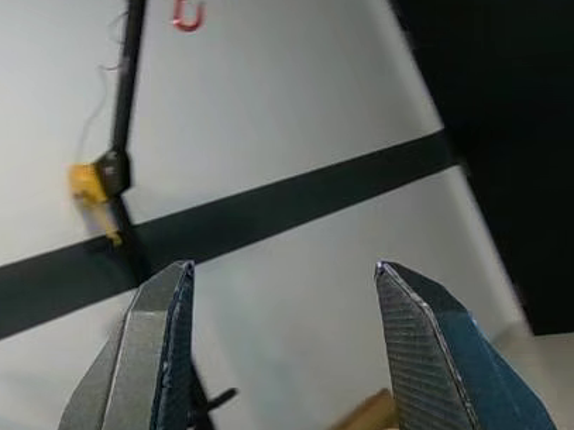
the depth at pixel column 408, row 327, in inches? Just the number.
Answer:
3.8
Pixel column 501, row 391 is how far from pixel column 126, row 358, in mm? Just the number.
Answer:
50
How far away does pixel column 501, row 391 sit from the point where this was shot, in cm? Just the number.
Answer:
7.6
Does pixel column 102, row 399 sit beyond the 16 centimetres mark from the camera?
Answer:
no
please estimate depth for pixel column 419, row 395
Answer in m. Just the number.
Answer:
0.089
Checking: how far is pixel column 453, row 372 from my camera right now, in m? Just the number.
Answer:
0.078
